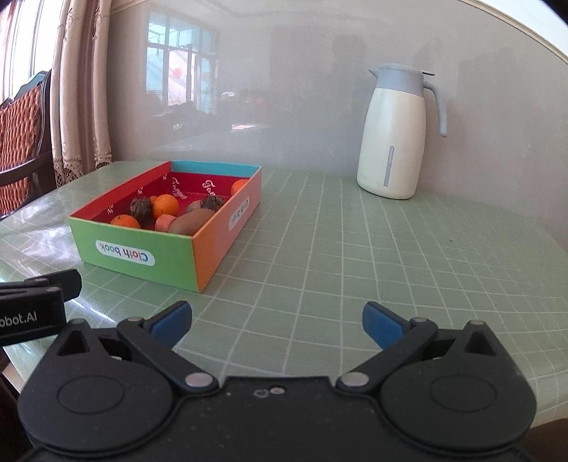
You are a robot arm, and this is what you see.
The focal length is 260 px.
### What's the range from the camera to the surface at (x=497, y=172)?
(A) 130 cm
(B) 48 cm
(C) 79 cm
B

### camera to the surface at (x=155, y=342) distance pls
(A) 5 cm
(B) 7 cm
B

### What's the distance between the surface at (x=155, y=342) and the surface at (x=477, y=168)?
(A) 151 cm
(B) 71 cm
B

